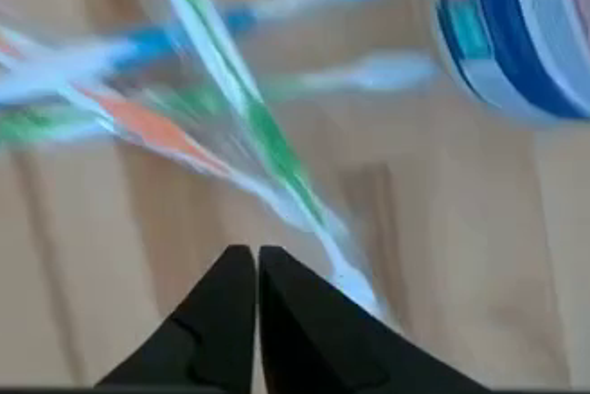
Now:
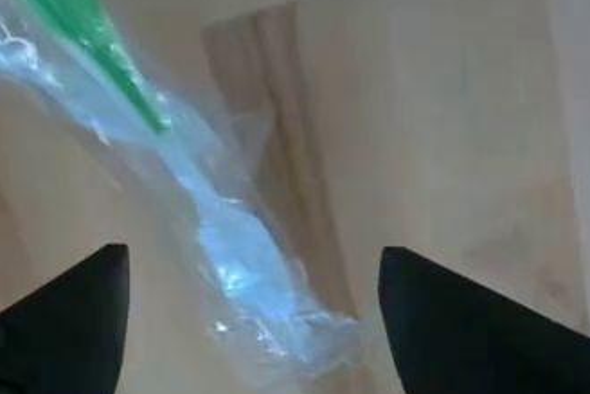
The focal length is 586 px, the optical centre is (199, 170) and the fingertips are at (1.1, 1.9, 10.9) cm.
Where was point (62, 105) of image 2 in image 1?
[274, 209]
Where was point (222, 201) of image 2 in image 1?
[346, 263]
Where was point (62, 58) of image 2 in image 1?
[278, 185]
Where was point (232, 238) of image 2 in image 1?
[351, 283]
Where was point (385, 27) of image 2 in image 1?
[440, 180]
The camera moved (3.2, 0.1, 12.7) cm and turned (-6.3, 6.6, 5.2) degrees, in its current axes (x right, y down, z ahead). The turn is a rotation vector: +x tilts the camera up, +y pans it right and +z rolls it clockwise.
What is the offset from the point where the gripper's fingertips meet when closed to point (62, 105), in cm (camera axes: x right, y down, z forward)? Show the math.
Same point in image 1: (274, 209)
Lens distortion: small
Without the rotation = (274, 209) rotated by (6.3, -6.6, -5.2) degrees = (206, 141)
Shift in x = 206 − 62 = 144 px
Pixels from centre = 206 − 199 = 7 px
Depth = (focal length × move right − pixels from centre × move ahead) ÷ shift = (586 × 3.2 − 7 × 12.7) ÷ 144 = (1875.2 − 88.9) ÷ 144 = 1786.3 ÷ 144 = 12.4 cm
Right of the camera = (x − centre x) × depth ÷ focal length = (62 − 199) × 12.4 ÷ 586 = -2.9 cm
Down from the camera = (y − centre y) × depth ÷ focal length = (105 − 170) × 12.4 ÷ 586 = -1.4 cm
From the fingertips = (right, down, depth) − fingertips = (-2.9, -1.4, 12.4) − (1.1, 1.9, 10.9) = (-4.0, -3.3, 1.5) cm
Between the fingers? no
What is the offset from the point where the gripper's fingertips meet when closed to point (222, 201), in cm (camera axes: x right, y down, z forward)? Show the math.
Same point in image 1: (346, 263)
Lens distortion: small
Without the rotation = (346, 263) rotated by (6.3, -6.6, -5.2) degrees = (280, 186)
Shift in x = 280 − 222 = 58 px
Pixels from centre = 280 − 199 = 81 px
Depth = (focal length × move right − pixels from centre × move ahead) ÷ shift = (586 × 3.2 − 81 × 12.7) ÷ 58 = (1875.2 − 1028.7) ÷ 58 = 846.5 ÷ 58 = 14.6 cm
Right of the camera = (x − centre x) × depth ÷ focal length = (222 − 199) × 14.6 ÷ 586 = 0.6 cm
Down from the camera = (y − centre y) × depth ÷ focal length = (201 − 170) × 14.6 ÷ 586 = 0.8 cm
From the fingertips = (right, down, depth) − fingertips = (0.6, 0.8, 14.6) − (1.1, 1.9, 10.9) = (-0.5, -1.1, 3.7) cm
Between the fingers? no
